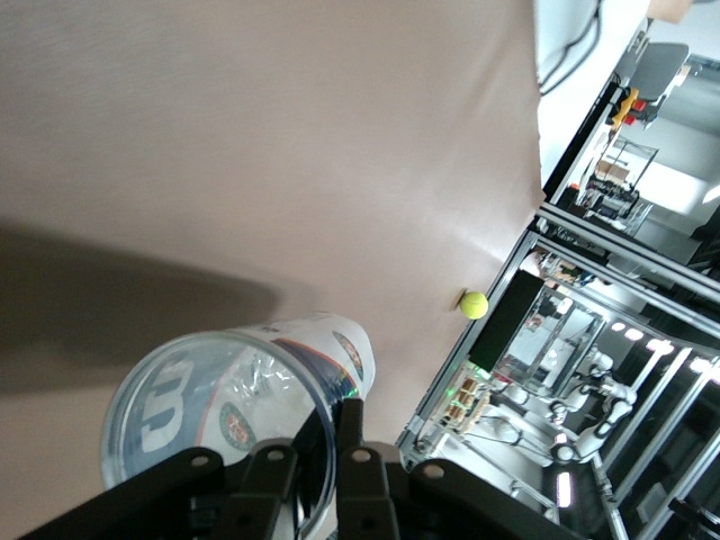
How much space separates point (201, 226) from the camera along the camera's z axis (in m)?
0.235

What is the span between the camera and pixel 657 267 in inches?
48.10

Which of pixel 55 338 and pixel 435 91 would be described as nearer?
pixel 55 338

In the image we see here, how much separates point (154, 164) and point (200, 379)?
9.8 cm

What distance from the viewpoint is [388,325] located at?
2.118 ft

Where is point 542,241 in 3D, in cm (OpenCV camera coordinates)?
(67.5, -12.6, 163.8)

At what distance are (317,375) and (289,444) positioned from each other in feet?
0.097

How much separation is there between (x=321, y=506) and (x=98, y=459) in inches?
7.95

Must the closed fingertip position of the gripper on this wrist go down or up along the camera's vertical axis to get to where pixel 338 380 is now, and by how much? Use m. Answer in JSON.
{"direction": "up", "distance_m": 0.022}

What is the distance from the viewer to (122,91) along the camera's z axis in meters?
0.165

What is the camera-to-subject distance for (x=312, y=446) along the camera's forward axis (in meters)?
0.126

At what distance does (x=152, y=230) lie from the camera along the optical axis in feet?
0.683

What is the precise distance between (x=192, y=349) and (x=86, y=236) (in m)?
0.070

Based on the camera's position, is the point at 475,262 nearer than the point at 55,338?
No

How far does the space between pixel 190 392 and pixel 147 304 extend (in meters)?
0.068

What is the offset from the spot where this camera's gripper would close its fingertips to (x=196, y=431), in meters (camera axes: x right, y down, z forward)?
(-0.061, 0.005, 0.021)

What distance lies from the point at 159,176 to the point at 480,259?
922 mm

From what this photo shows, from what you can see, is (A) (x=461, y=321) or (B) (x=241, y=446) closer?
(B) (x=241, y=446)

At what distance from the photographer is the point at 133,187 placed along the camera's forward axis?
188 mm

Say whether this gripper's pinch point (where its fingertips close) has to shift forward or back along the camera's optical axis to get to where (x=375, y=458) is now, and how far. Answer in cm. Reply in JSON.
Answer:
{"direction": "back", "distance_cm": 4.7}

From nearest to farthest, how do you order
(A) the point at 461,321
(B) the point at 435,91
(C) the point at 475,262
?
(B) the point at 435,91
(C) the point at 475,262
(A) the point at 461,321

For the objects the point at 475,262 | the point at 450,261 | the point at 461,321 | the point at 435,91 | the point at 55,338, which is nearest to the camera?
the point at 55,338

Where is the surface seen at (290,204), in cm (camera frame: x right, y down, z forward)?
(-4.9, -4.7, 29.3)

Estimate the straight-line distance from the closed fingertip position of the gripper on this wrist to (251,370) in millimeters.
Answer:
74

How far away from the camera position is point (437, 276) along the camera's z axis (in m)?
0.754

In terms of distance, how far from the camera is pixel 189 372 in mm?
185

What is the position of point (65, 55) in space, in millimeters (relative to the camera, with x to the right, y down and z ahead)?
(-99, -73, 144)
